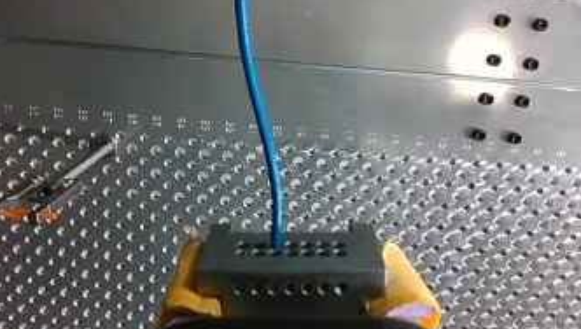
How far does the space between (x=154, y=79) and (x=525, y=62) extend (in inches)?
11.67

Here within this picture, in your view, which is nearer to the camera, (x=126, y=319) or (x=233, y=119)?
(x=233, y=119)

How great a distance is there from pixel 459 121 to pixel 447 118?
1.1 cm

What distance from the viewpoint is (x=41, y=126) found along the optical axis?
0.434 metres

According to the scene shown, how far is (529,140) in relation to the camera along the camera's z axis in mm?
447

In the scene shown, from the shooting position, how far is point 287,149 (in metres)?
0.448

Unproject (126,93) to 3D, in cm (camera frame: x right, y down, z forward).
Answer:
(-13.3, -5.7, 42.9)

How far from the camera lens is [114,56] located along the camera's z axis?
0.421 m

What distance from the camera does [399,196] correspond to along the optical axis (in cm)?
45.8

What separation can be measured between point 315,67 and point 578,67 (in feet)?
0.689

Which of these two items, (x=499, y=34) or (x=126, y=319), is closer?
(x=499, y=34)

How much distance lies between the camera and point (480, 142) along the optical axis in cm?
44.6

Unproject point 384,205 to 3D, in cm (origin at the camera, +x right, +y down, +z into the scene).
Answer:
(8.2, 3.6, 46.0)

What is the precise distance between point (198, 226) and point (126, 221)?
2.46 inches

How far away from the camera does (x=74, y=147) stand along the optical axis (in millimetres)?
440

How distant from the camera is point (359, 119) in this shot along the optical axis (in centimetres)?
43.9

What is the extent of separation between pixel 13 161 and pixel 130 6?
165 millimetres

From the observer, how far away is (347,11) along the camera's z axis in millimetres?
416

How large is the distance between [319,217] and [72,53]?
0.796ft

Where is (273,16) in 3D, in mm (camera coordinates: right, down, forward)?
(-13, -115, 415)
